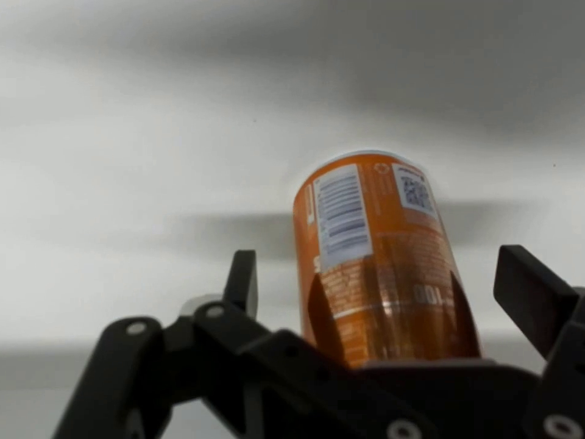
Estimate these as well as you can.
Q1. Estimate how far from the lens the surface at (490, 185) is. A rough figure will do.
A1. 20 centimetres

Q2. What's the depth of the surface at (82, 219) in this frame? A rough figure will do.
A2. 19 centimetres

Q3. Need depth of the surface at (309, 406) from the camera. A rough figure will do.
A3. 8 centimetres

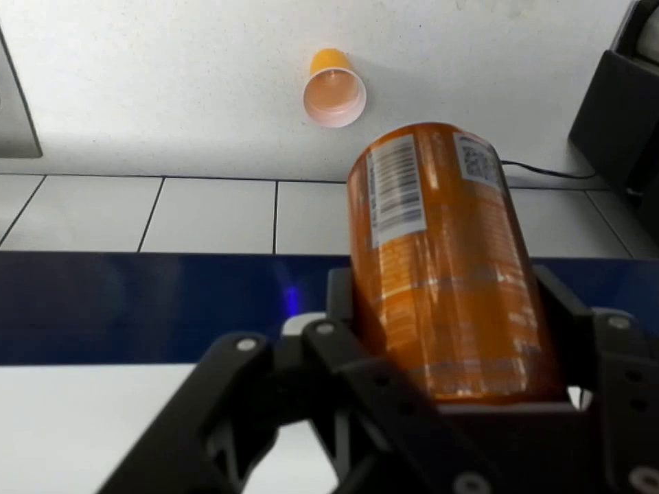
Q4. Estimate how far from the lens the surface at (142, 275) is. A rough figure will do.
A4. 26 centimetres

Q5. What's the depth of the surface at (404, 278) in this frame? A rough figure will do.
A5. 14 centimetres

Q6. Need depth of the sink at (14, 132) from the camera. A rough figure will do.
A6. 84 centimetres

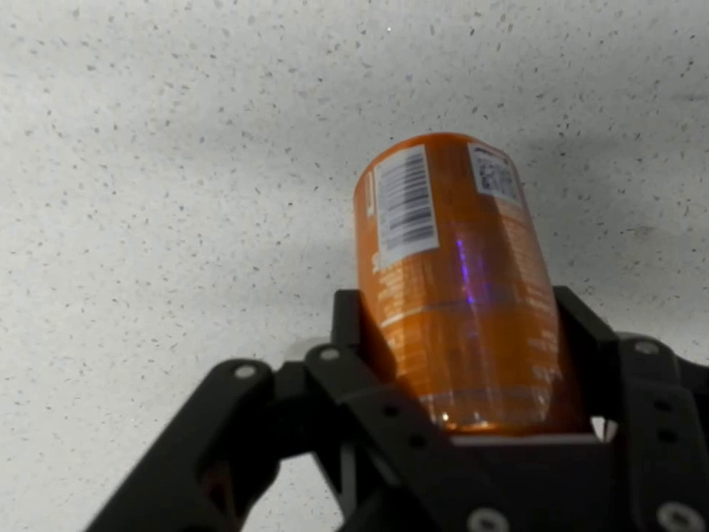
Q7. Estimate how far from the lens the surface at (616, 40) is. A rough figure will do.
A7. 24 centimetres

Q8. What's the depth of the glossy orange cylindrical metal can at (459, 280) in this frame? A rough figure will do.
A8. 13 centimetres

Q9. Need depth of the surface at (142, 292) from the camera. A rough figure will do.
A9. 29 centimetres

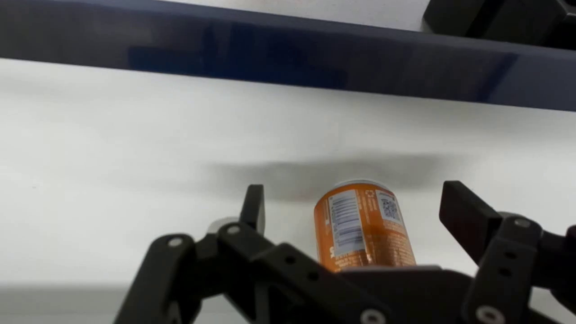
Q10. Estimate how far from the lens the surface at (153, 265) is. A rough figure will do.
A10. 9 centimetres

Q11. What's the depth of the can at (363, 225) in this frame? A rough figure will do.
A11. 20 centimetres

Q12. Need depth of the surface at (130, 83) from the camera. A rough figure will do.
A12. 16 centimetres

